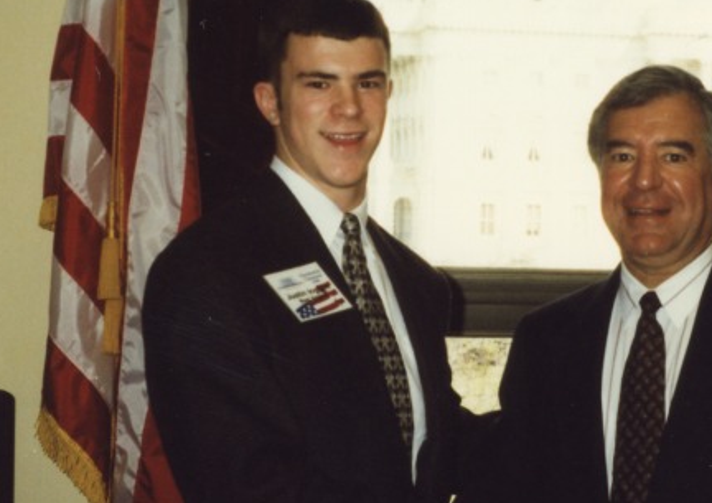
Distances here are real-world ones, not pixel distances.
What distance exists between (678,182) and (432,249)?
0.83 meters

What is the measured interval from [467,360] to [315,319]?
39.2 inches

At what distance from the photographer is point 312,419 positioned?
1.85 meters

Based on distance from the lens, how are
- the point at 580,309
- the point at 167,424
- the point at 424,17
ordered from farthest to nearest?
1. the point at 424,17
2. the point at 580,309
3. the point at 167,424

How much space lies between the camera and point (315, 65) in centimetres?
206

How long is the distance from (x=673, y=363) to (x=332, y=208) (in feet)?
2.18

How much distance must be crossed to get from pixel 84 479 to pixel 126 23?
956 mm

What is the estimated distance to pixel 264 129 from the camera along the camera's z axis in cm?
254

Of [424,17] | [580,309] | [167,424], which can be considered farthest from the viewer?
[424,17]

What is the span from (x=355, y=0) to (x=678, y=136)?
64cm

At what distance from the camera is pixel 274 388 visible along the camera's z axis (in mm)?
1812

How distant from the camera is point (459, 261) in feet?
9.26

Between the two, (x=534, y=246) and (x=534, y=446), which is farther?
(x=534, y=246)

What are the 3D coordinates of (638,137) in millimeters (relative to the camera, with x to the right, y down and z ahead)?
(520, -210, 2135)

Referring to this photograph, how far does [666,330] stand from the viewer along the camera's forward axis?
211 cm

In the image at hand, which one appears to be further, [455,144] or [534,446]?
[455,144]

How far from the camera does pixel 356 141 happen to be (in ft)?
6.57

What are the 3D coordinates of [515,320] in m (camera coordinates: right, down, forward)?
(0.38, 0.16, 2.79)

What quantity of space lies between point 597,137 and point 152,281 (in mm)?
887

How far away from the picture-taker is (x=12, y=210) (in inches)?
104

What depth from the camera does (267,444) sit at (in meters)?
1.77

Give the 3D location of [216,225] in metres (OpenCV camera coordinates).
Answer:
(-0.23, -0.04, 1.92)
